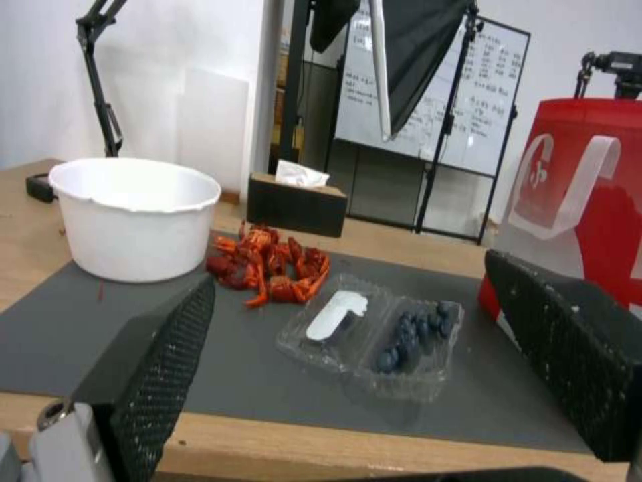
The offset in depth of the point at (459, 119) relative to the point at (418, 335) is 2145 mm.
Going straight from the point at (512, 19) to the point at (465, 458) covers 3016 mm.
Checking the point at (512, 19) against the point at (104, 375), the farther from the camera turns out to be the point at (512, 19).
